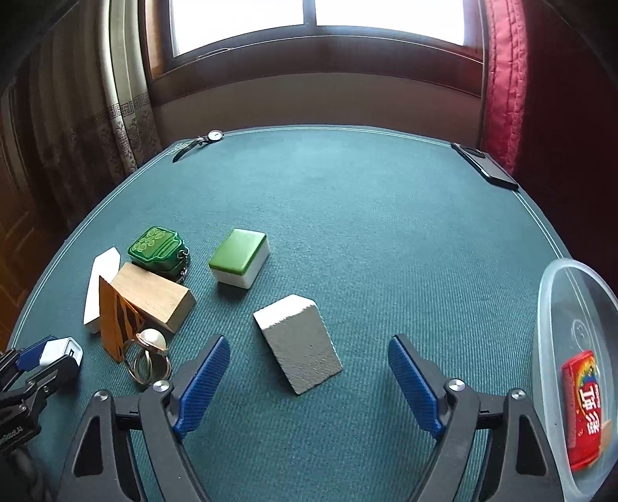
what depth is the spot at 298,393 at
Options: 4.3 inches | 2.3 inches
4.3 inches
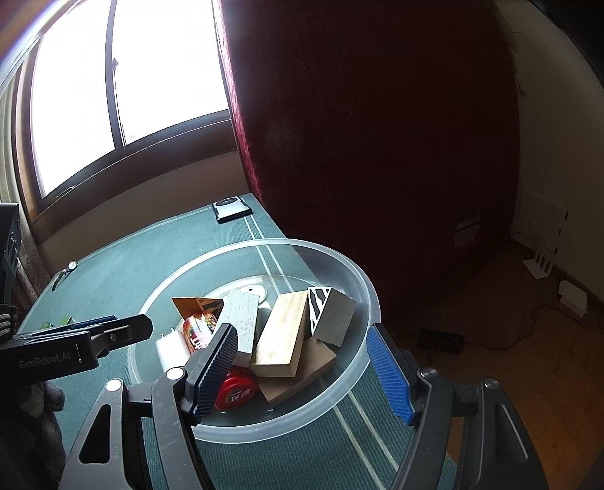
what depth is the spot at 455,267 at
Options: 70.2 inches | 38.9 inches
38.9 inches
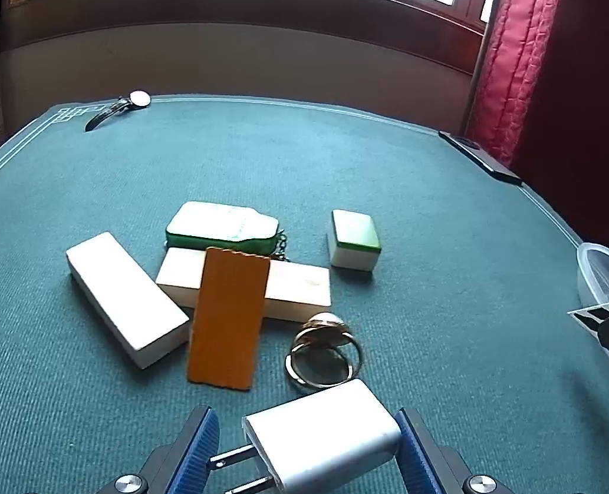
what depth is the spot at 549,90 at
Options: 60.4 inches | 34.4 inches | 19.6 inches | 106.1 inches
19.6 inches
